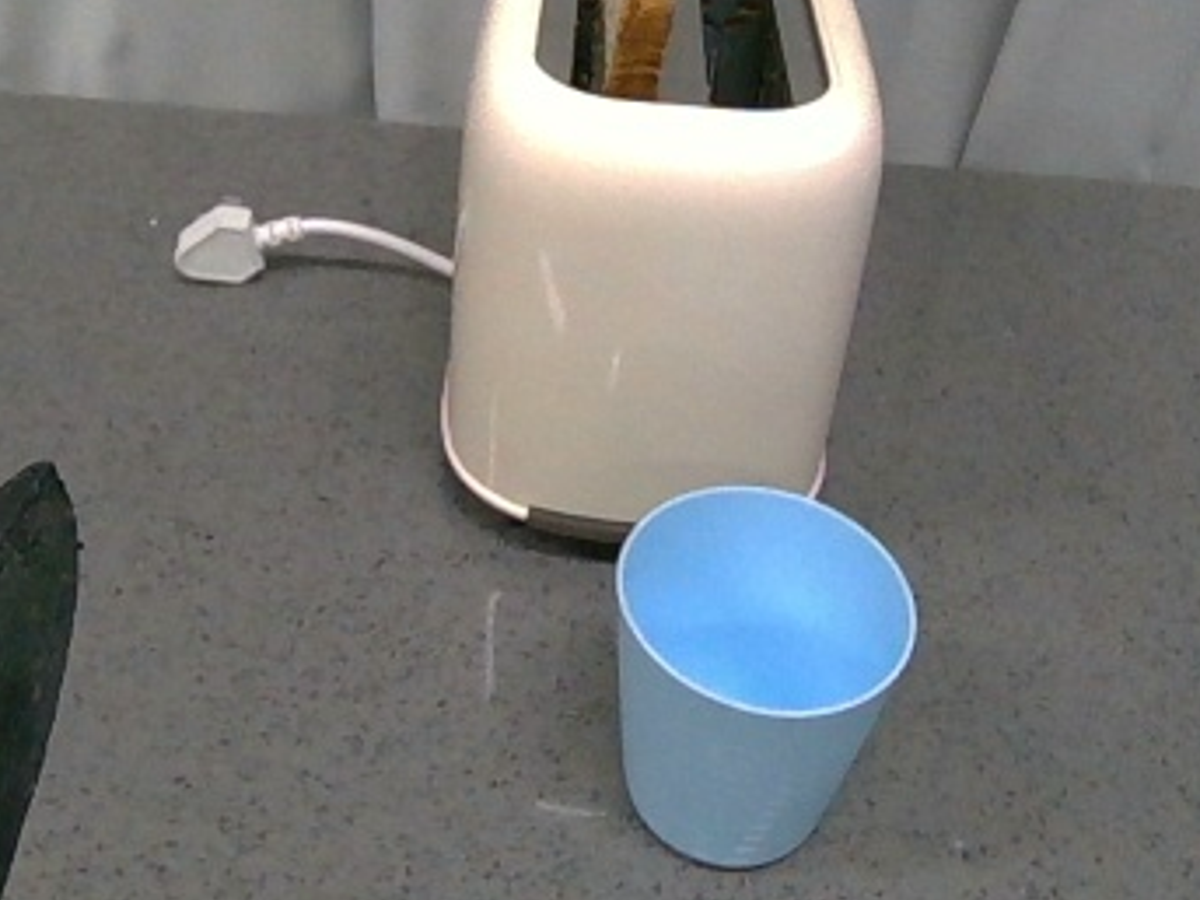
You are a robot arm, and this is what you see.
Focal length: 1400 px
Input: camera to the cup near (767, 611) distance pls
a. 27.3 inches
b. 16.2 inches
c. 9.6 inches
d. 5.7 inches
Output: b
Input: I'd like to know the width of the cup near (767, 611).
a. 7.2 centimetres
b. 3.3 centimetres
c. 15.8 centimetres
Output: a
